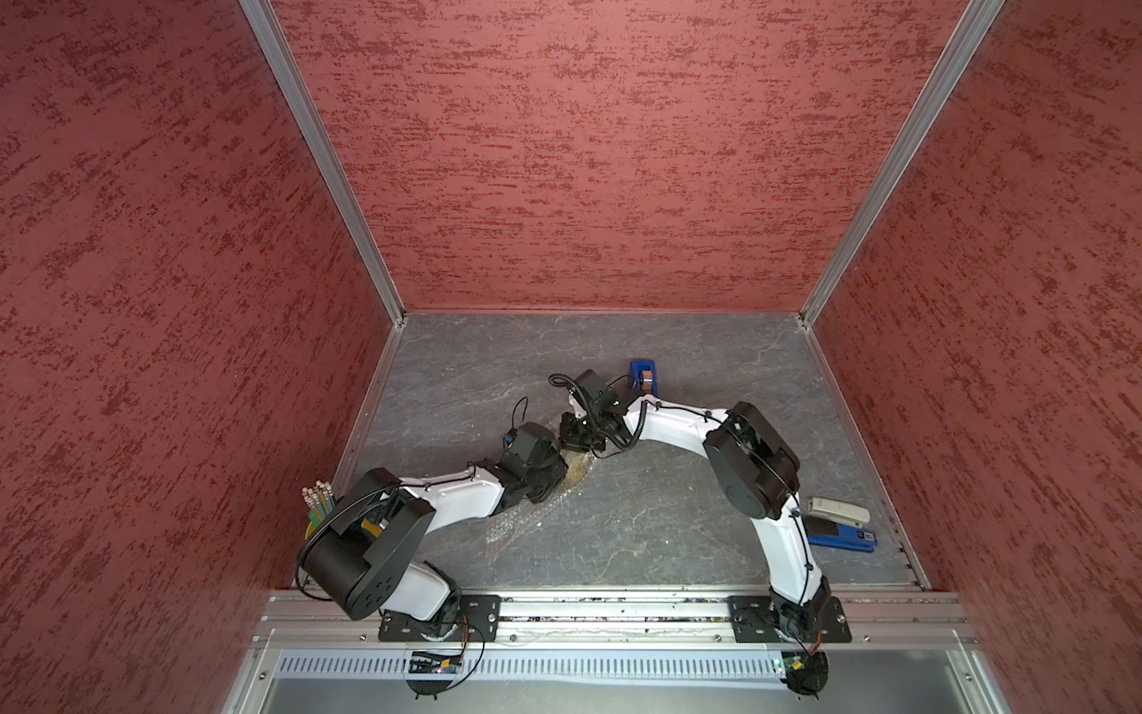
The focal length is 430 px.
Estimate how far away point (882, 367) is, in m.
0.973
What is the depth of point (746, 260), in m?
1.119
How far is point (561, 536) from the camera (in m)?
0.849
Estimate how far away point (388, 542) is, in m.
0.446
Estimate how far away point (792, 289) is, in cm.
120.3
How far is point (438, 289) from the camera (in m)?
1.215
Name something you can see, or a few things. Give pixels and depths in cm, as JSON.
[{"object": "white stapler", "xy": [850, 514], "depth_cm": 84.3}, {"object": "bundle of pencils", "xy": [320, 498], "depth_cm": 71.8}, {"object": "blue stapler", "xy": [848, 538], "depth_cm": 81.9}]
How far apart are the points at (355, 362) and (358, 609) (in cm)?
75.9
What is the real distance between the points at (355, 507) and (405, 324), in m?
0.859
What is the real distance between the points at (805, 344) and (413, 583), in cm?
109.2
